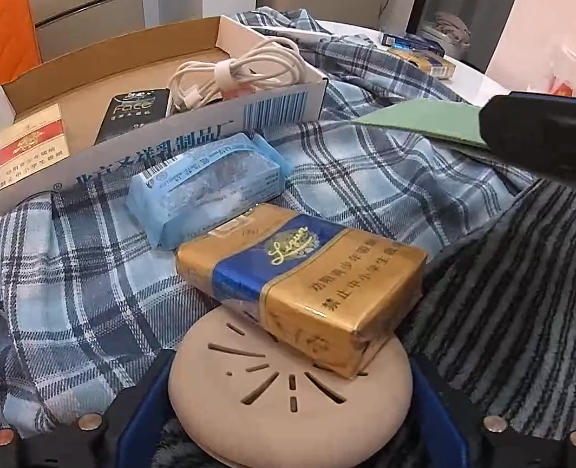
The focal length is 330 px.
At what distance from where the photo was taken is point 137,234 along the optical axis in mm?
165

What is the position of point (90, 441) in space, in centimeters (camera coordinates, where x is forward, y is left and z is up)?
(5.7, 4.8, -4.8)

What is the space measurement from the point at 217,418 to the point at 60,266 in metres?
0.11

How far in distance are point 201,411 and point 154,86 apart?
277 mm

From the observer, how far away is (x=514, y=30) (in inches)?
14.78

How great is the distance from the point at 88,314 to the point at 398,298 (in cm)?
12.8

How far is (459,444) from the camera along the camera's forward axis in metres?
0.06

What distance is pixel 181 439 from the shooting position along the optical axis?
8.1 cm

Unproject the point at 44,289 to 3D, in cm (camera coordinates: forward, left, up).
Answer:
(12.2, 11.2, -2.3)

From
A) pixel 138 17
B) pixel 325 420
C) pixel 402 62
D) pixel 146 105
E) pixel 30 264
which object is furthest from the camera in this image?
pixel 138 17

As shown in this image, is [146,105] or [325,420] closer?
[325,420]

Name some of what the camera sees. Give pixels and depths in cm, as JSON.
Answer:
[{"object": "striped blanket", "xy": [534, 315], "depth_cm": 10.7}, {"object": "beige round disc", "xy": [285, 408], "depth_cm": 8.2}, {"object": "gold pack", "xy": [306, 294], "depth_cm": 10.0}]

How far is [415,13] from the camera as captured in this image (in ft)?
5.08

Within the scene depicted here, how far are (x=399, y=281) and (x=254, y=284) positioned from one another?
4.7 centimetres

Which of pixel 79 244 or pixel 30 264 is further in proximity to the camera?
pixel 79 244

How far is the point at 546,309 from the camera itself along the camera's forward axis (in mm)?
108

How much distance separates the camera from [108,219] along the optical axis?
0.17 meters

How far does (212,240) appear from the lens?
136 millimetres
